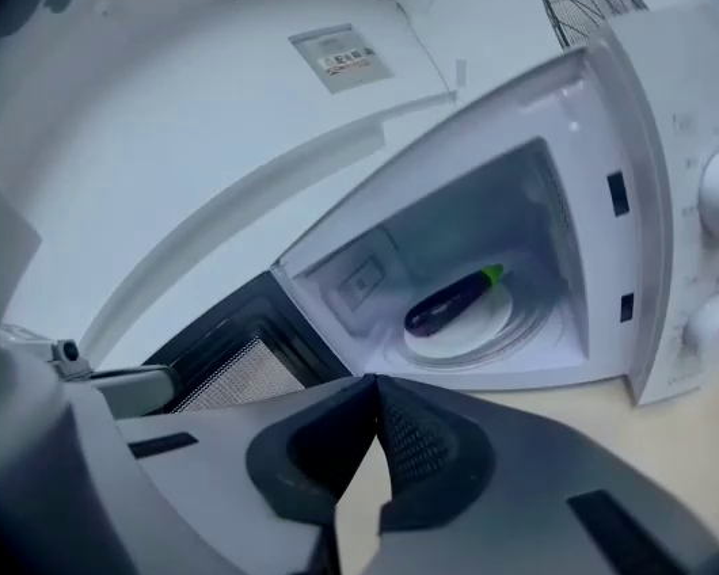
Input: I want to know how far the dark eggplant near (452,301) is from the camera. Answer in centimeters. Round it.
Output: 25 cm
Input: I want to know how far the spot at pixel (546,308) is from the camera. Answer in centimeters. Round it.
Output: 19 cm
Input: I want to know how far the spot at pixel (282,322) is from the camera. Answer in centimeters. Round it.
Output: 27 cm
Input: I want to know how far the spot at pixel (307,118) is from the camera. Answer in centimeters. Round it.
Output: 82 cm
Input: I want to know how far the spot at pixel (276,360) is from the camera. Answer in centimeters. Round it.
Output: 27 cm
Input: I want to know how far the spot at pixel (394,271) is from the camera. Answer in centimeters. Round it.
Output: 46 cm
